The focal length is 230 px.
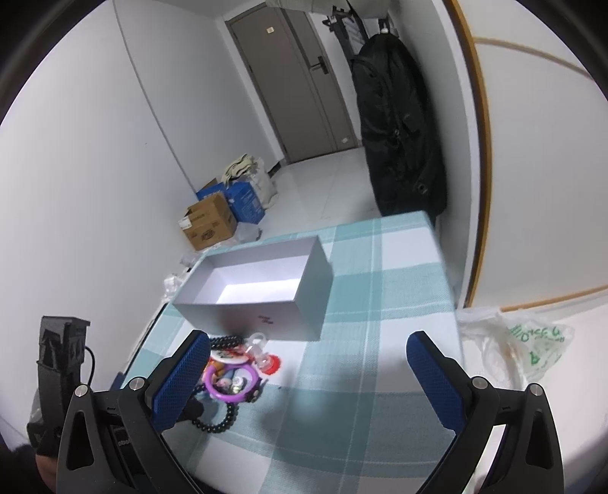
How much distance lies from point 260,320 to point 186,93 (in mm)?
1837

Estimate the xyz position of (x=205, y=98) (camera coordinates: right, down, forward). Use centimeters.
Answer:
(-83.7, -132.0, 138.8)

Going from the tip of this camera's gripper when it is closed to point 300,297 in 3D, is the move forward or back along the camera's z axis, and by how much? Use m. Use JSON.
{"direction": "forward", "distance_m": 0.072}

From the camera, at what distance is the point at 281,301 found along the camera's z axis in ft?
0.64

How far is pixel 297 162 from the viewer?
8.306 feet

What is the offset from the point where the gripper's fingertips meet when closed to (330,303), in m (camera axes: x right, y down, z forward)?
(0.022, 0.008, 0.132)

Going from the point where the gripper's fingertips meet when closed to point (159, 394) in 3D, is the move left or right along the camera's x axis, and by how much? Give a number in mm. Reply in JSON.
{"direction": "left", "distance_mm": 51}

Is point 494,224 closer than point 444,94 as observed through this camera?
No

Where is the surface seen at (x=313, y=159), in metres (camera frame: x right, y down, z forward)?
(0.043, -1.143, 2.389)

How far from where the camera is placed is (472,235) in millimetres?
324

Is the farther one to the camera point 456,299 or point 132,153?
point 132,153

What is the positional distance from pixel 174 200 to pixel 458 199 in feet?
4.54

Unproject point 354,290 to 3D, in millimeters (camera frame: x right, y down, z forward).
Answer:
(51, 30, 263)

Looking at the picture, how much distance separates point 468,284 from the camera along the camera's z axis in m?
0.40

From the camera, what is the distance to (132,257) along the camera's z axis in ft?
3.03

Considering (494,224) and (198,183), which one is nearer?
(494,224)

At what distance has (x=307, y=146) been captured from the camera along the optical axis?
93.59 inches

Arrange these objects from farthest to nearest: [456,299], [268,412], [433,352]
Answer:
[456,299] > [268,412] > [433,352]

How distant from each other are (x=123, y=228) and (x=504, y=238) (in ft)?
4.57

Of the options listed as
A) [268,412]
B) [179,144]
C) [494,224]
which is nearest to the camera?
[268,412]

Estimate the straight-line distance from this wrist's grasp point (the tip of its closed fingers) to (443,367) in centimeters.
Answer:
7.6

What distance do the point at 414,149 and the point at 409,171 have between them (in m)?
0.05

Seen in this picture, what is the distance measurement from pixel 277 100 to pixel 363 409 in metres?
2.69

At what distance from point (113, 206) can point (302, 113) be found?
205.3 cm

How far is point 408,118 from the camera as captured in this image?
1.115ft

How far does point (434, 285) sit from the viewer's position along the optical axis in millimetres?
221

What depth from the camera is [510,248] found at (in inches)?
12.38
